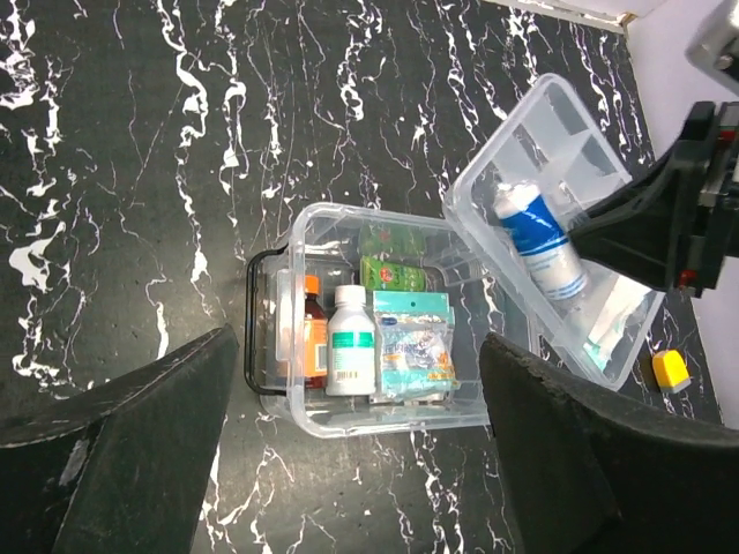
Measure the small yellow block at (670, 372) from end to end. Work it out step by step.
Real span ≈ 5.7 cm
Endpoints: (663, 350), (677, 391)
Apparent span = √((677 - 663)² + (391 - 350)²) = 43 px
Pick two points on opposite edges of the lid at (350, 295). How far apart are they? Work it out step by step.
Real span ≈ 2.8 cm
Endpoints: (335, 295), (365, 295)
Apparent span = 365 - 335 = 30 px
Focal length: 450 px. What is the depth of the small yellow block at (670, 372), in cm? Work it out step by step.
Depth = focal length · real span / apparent span = 450 · 5.7 / 43 = 59.7 cm
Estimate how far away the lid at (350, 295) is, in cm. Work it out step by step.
Depth = focal length · real span / apparent span = 450 · 2.8 / 30 = 42.0 cm
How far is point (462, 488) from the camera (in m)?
0.47
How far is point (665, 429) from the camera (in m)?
0.07
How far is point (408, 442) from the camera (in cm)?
45.4
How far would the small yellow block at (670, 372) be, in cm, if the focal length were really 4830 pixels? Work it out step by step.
Depth = focal length · real span / apparent span = 4830 · 5.7 / 43 = 640.3 cm
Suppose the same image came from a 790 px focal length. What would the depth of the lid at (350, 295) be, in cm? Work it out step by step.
Depth = focal length · real span / apparent span = 790 · 2.8 / 30 = 73.7 cm
